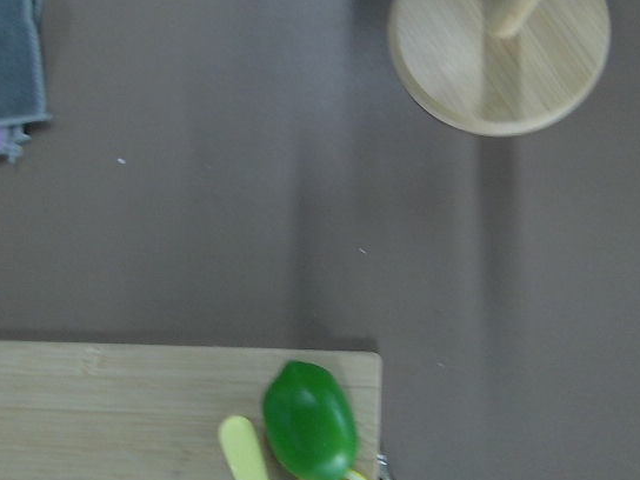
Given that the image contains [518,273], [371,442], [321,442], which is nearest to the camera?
[321,442]

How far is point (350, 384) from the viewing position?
1.142 feet

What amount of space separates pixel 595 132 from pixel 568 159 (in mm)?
27

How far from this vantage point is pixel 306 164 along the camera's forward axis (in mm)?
382

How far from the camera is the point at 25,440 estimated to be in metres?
0.35

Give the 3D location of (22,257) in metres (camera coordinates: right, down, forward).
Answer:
(-0.209, 0.012, 0.381)

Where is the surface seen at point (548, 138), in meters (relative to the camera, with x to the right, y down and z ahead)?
(0.159, -0.071, 0.378)

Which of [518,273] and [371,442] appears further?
[518,273]

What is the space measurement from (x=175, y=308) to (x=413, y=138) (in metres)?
0.20

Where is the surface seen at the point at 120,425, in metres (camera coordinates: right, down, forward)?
(-0.128, 0.119, 0.351)

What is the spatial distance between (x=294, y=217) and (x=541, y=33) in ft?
0.70

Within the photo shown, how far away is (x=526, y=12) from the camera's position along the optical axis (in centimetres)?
35.4

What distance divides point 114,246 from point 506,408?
0.29m

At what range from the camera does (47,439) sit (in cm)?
35.1

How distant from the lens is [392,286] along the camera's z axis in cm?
37.0

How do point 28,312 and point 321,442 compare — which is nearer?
point 321,442

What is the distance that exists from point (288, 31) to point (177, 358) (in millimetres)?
243

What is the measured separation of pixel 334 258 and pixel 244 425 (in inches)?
4.83

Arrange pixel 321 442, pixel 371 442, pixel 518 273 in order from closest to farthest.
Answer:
1. pixel 321 442
2. pixel 371 442
3. pixel 518 273

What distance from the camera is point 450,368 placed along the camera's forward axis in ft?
1.19

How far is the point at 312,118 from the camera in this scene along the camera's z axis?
385 millimetres

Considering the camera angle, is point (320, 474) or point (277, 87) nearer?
point (320, 474)

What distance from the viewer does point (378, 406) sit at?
0.35 m
